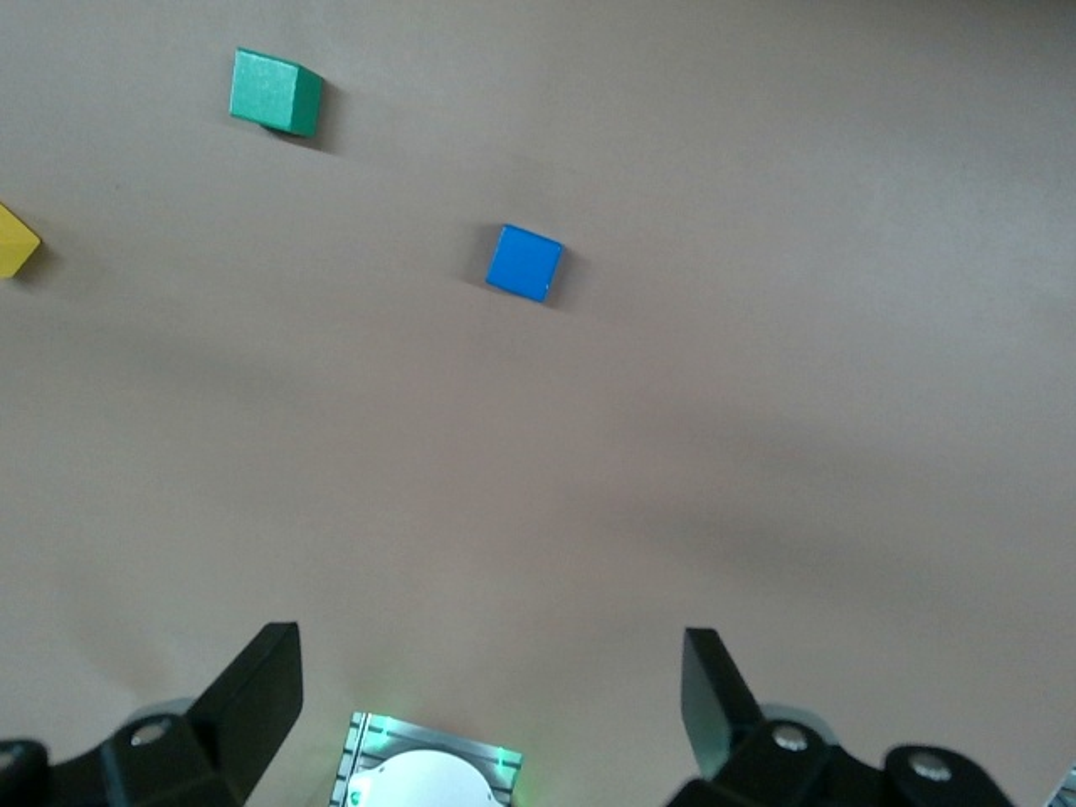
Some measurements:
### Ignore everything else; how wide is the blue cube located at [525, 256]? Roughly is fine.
It's about 0.05 metres across.

